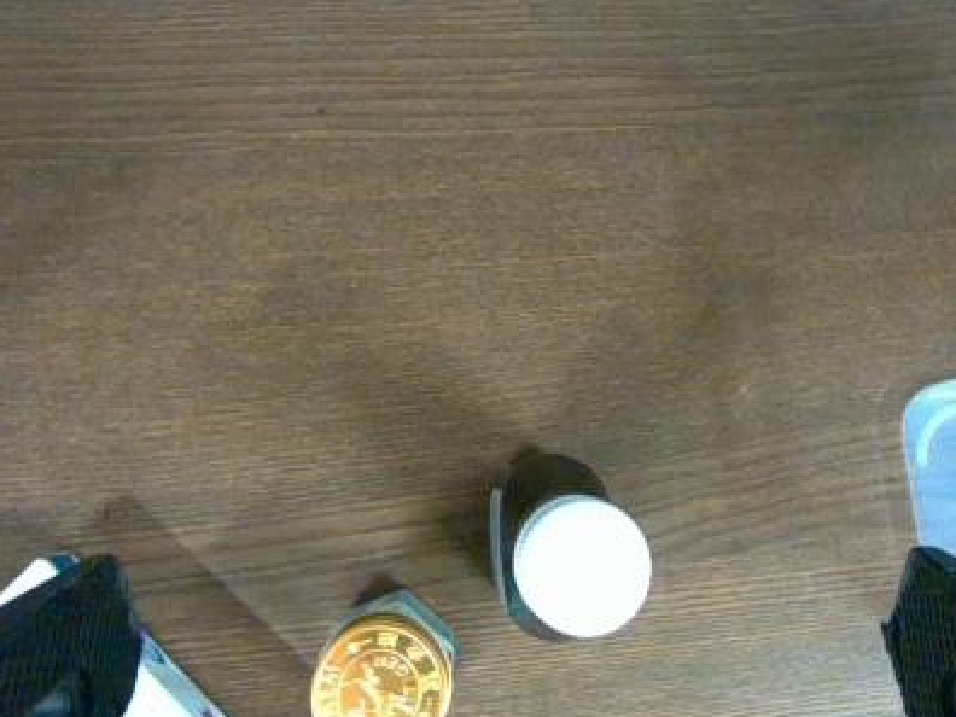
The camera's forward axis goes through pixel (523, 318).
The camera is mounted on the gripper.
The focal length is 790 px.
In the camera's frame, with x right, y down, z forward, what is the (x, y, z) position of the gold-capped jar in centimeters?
(-3.9, 10.2, 22.0)

